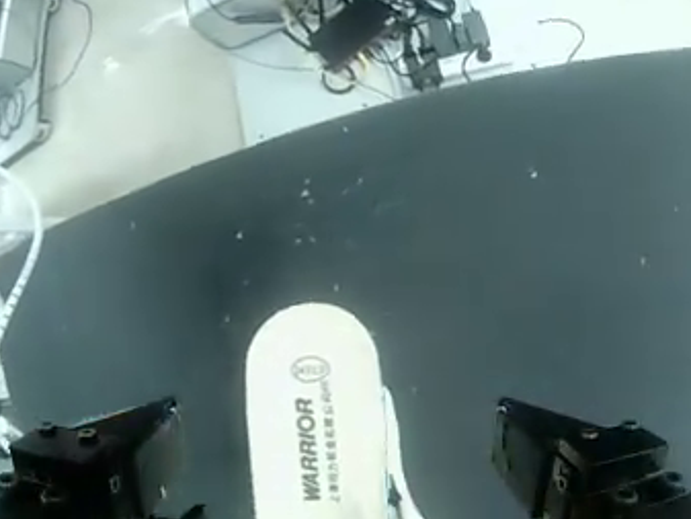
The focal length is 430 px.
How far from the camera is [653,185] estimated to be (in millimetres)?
261

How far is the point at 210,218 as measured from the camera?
0.363 metres

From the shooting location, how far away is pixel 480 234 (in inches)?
11.84

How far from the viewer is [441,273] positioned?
31.0 centimetres

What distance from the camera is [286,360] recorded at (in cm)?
19.4

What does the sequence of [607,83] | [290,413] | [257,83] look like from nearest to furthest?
[290,413] → [607,83] → [257,83]

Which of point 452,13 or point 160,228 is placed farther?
point 452,13

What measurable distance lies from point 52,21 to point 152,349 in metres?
1.958

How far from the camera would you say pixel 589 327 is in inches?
11.00

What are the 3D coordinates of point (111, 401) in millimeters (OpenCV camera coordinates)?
(-260, 158, 414)

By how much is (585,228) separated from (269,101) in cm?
93.0

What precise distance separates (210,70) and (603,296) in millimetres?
1214

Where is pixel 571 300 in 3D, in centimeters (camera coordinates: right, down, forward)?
(16.4, 3.0, 28.3)

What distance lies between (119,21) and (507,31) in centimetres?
136.0

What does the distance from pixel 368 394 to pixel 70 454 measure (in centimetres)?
13.5

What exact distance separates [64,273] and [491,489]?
49.2 centimetres

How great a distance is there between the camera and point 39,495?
0.190ft

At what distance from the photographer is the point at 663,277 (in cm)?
26.1

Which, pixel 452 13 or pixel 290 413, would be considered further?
pixel 452 13

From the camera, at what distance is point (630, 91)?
0.856 feet

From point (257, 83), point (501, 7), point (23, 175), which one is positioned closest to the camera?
point (501, 7)

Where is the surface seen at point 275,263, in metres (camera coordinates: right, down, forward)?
(-0.056, 0.003, 0.347)

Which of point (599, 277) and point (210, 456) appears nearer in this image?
point (599, 277)
